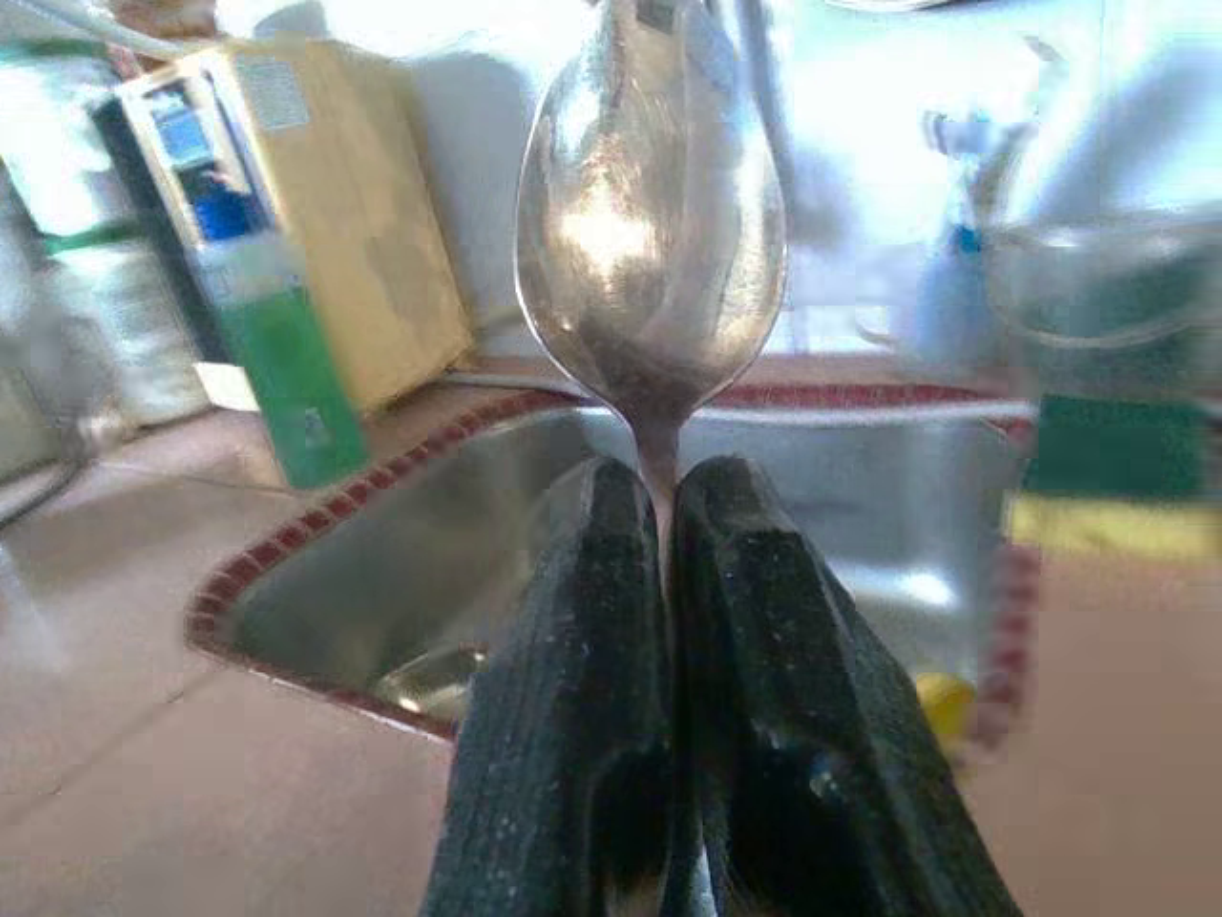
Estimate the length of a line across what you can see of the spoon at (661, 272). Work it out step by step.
Actual size ≈ 4.1 cm
Endpoints: (518, 272), (783, 272)
Size in the image = 783 − 518 = 265 px
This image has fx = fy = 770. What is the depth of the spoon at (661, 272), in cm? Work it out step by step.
Depth = focal length × actual size / size in the image = 770 × 4.1 / 265 = 11.9 cm
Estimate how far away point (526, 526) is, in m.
0.625
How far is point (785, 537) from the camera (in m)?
0.073
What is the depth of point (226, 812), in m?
0.266
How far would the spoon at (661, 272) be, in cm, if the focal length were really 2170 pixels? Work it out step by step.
Depth = focal length × actual size / size in the image = 2170 × 4.1 / 265 = 33.6 cm
